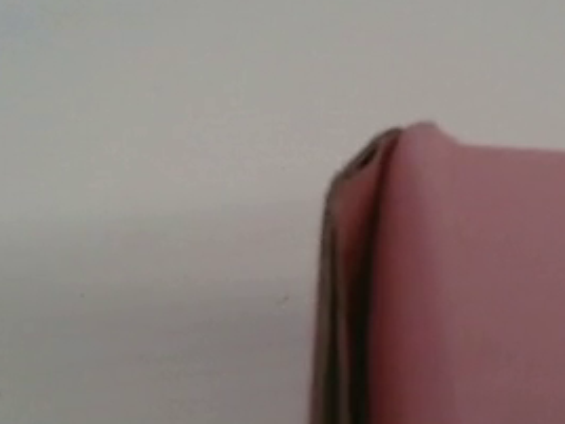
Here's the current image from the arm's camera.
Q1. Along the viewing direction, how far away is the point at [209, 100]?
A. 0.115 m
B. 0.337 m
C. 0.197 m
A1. C

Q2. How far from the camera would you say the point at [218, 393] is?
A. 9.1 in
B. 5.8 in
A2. B

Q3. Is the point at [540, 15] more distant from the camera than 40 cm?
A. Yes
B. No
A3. B

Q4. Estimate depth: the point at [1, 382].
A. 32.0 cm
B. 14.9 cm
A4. B

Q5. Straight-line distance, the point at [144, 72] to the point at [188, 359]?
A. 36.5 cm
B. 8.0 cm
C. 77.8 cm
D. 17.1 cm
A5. B

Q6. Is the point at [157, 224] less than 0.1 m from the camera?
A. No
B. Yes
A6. A

